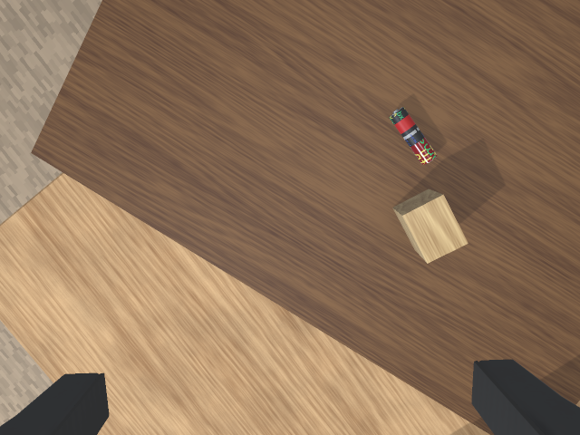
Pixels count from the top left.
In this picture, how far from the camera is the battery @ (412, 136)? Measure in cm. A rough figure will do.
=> 33
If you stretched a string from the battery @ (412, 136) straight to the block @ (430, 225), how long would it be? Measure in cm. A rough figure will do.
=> 8
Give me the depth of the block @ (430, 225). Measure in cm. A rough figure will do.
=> 31
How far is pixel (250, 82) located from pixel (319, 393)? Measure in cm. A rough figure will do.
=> 30
